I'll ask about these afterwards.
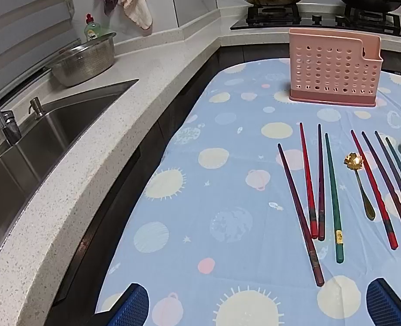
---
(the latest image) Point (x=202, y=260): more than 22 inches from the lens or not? Nope
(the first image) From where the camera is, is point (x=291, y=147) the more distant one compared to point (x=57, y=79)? Nope
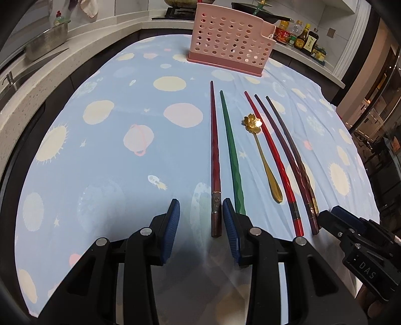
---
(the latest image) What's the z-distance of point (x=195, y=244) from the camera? 4.4 inches
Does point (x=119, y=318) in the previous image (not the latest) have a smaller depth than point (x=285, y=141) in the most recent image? Yep
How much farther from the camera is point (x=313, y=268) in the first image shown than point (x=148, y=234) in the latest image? 6.5 inches
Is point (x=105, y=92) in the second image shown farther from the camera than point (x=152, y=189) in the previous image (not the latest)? Nope
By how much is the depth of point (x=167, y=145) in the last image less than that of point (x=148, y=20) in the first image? 29.3 inches
